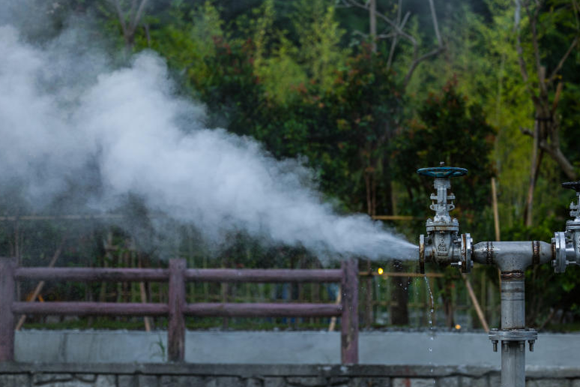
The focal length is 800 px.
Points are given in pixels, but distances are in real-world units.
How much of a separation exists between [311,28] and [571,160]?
6375 millimetres

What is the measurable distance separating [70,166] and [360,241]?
3.46m

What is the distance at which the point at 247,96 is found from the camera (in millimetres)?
10939

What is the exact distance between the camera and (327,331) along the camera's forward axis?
9802 mm

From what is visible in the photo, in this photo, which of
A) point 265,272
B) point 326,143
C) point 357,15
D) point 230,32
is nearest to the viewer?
point 265,272

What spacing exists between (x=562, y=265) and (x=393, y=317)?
7.14m

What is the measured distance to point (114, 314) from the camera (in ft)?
23.7

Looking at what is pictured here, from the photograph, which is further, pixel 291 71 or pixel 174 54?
pixel 291 71

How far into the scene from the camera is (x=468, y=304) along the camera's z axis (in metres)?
11.7

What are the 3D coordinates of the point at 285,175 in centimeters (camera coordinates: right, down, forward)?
(-5, -22, 988)

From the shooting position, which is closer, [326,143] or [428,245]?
[428,245]

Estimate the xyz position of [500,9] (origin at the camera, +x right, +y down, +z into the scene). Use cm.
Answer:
(450, -394, 1715)

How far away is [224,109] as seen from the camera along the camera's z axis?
10.7m

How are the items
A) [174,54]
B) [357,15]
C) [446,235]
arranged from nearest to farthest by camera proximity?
[446,235]
[174,54]
[357,15]

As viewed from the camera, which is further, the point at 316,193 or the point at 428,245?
the point at 316,193

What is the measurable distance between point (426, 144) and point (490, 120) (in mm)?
4735

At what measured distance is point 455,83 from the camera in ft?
36.3

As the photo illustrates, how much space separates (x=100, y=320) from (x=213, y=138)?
5096mm

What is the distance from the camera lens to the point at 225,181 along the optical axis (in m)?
6.63

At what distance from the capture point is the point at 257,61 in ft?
48.9

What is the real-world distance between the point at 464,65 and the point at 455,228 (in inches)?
517

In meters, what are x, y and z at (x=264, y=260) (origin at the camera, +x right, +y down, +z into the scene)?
(-0.34, 0.88, 10.51)

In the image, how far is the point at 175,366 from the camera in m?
6.93
